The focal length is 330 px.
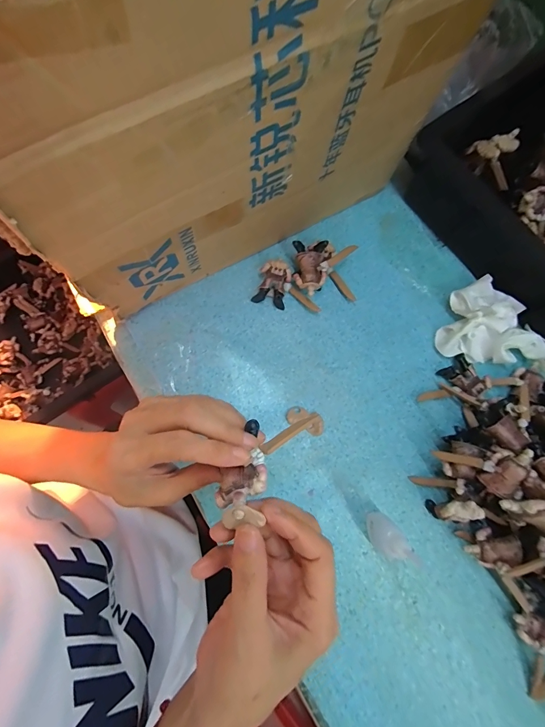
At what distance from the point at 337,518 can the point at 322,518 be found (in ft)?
0.054

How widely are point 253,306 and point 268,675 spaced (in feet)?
1.031

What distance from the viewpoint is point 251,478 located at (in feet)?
0.640

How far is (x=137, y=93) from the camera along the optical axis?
0.163m

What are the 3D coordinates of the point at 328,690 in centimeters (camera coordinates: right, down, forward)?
(5.3, 31.2, 32.9)

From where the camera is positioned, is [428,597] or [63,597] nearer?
[63,597]

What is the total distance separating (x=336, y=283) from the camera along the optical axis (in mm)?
403

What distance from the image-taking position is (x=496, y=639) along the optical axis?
1.137ft

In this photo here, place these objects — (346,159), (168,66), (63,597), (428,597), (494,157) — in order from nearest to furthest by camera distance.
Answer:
(168,66), (63,597), (346,159), (428,597), (494,157)

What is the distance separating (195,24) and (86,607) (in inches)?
13.61

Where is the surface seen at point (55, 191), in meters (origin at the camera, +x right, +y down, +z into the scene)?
(-0.120, -0.095, 0.181)

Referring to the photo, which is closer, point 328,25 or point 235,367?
point 328,25

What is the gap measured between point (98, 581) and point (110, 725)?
0.081 meters

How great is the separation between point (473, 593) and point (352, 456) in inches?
7.04

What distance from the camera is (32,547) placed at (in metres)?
0.222

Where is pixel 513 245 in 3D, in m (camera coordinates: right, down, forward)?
(0.277, -0.137, 0.389)

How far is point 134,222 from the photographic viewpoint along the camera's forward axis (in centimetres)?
23.4

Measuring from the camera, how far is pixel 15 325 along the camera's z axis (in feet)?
2.145

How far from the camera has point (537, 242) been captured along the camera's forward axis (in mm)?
378

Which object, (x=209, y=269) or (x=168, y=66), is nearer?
(x=168, y=66)

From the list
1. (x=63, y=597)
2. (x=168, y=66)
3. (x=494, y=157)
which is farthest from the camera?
(x=494, y=157)

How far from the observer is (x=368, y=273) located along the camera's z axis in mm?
413

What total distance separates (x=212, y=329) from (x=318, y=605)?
0.278 m
